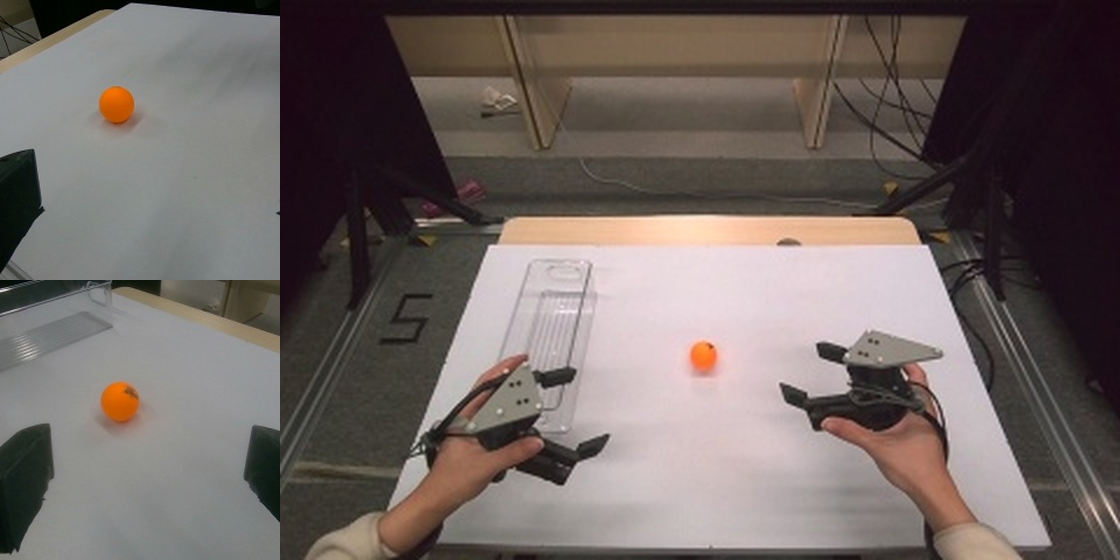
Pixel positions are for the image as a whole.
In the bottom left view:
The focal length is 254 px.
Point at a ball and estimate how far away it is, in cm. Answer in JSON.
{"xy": [120, 401], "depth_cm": 24.6}
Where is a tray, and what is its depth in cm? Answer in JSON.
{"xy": [19, 333], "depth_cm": 34.2}
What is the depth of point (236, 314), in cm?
175.9
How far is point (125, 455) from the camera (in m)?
0.24
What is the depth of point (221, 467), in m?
0.23
